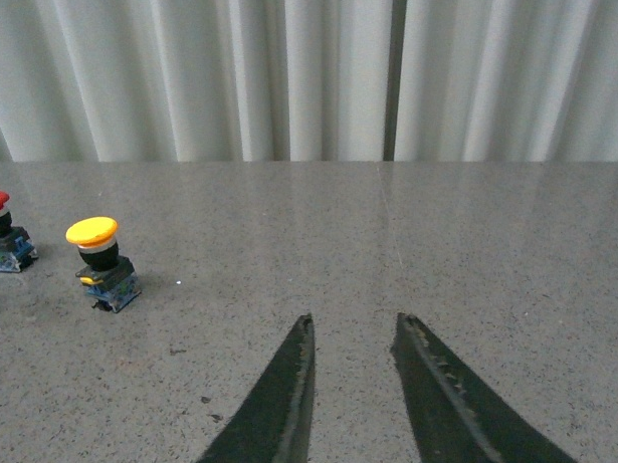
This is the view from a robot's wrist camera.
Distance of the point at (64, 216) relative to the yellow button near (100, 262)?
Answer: ~237 mm
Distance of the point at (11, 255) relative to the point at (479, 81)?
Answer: ~662 mm
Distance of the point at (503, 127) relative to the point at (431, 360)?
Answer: ~698 mm
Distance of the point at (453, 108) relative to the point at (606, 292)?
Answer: ~395 mm
